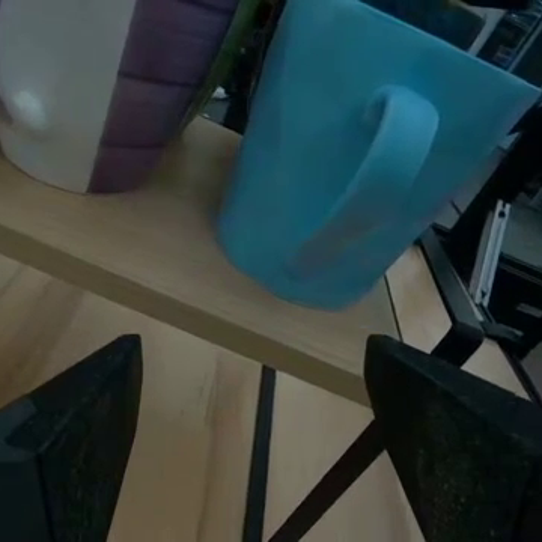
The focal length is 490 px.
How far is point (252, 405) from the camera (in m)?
0.34
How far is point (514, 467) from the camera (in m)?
0.06
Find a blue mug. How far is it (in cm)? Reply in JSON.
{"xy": [386, 112], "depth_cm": 12.1}
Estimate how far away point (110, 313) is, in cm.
34.7
